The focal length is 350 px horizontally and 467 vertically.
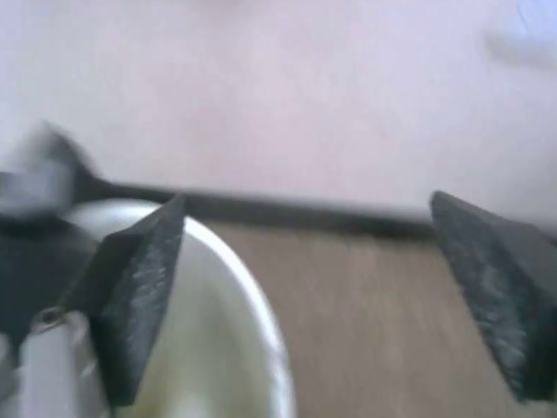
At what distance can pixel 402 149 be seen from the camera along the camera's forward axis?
0.569 m

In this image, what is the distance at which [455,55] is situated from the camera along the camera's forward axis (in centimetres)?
45.5

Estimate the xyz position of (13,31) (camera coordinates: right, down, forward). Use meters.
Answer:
(-0.329, -0.165, 0.423)

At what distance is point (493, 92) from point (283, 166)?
32.1cm

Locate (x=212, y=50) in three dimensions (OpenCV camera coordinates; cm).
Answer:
(-8.5, -15.4, 44.8)

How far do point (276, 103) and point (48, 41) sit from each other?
301 millimetres

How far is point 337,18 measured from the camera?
422 mm

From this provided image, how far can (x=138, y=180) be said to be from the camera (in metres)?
0.605

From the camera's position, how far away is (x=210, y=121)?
52.3 cm

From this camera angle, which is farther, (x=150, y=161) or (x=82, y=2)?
(x=150, y=161)

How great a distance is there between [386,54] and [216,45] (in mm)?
223

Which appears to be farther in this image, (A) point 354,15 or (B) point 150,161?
(B) point 150,161

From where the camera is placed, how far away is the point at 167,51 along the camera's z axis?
448 mm

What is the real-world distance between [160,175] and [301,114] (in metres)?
0.260

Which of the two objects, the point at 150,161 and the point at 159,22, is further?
the point at 150,161

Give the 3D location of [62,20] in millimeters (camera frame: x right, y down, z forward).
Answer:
(-263, -173, 417)

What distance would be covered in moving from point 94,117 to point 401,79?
45.1cm

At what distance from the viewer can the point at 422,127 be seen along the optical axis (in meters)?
0.539

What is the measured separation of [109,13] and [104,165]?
0.735ft

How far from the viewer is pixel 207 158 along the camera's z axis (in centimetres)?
57.4

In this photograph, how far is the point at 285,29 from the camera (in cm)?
43.1
